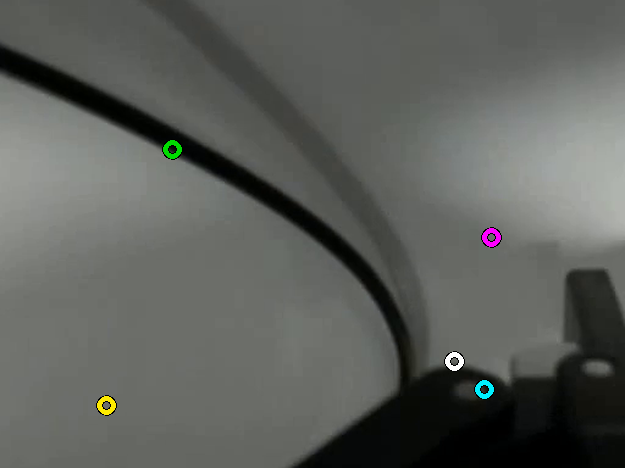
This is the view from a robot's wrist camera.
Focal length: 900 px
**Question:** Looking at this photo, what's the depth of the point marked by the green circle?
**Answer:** It's roughly 17.3 centimeters from the lens.

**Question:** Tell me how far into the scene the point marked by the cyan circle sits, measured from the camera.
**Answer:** I'd estimate 11.8 centimeters.

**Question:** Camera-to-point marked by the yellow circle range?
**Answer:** About 23.0 centimeters.

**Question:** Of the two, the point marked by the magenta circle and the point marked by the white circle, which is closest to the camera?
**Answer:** The nearer one is the point marked by the magenta circle.

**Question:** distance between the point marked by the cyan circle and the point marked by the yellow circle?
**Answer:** Roughly 13.4 centimeters.

